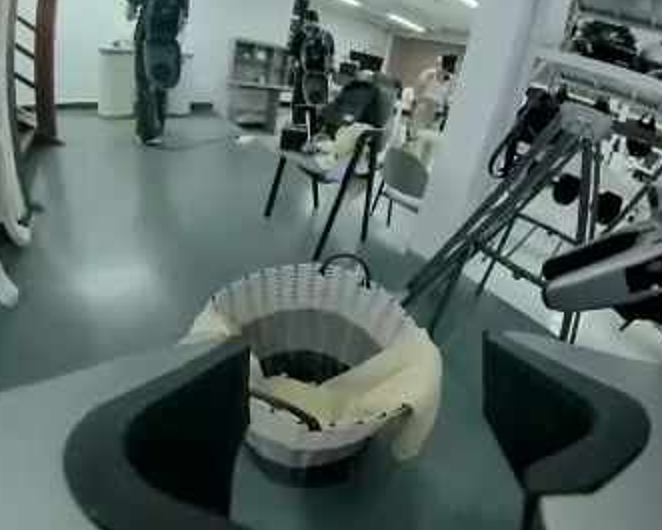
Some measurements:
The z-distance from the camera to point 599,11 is 85.1 cm.
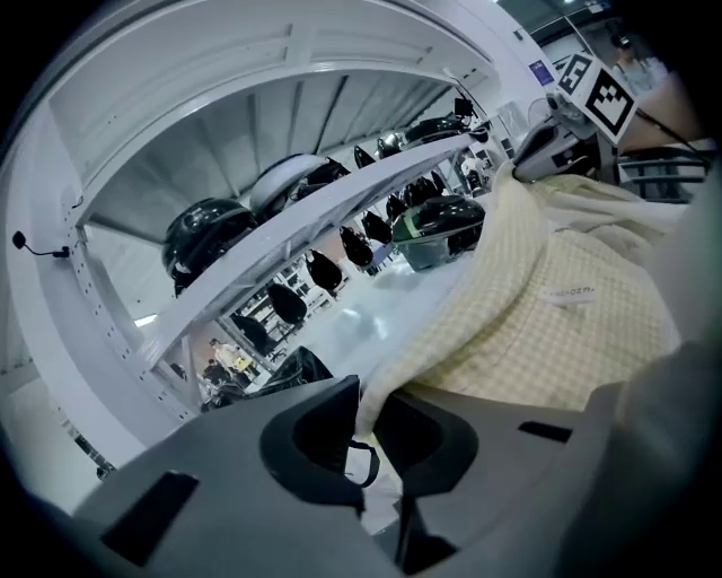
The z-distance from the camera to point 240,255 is 27.1 cm.
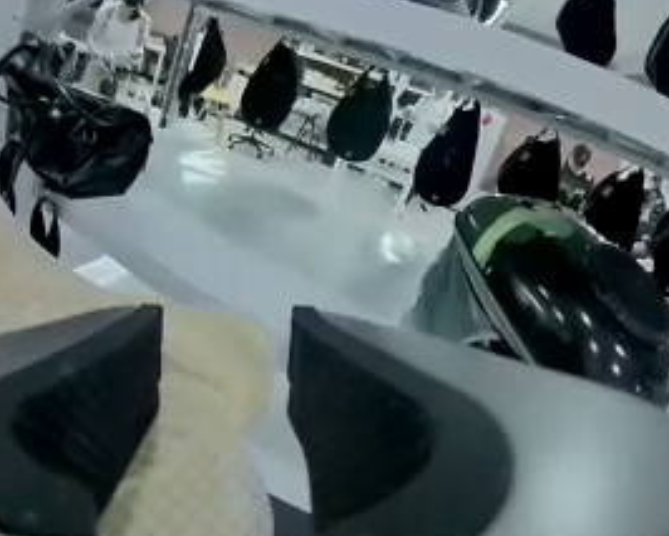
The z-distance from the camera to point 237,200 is 83.8 cm.
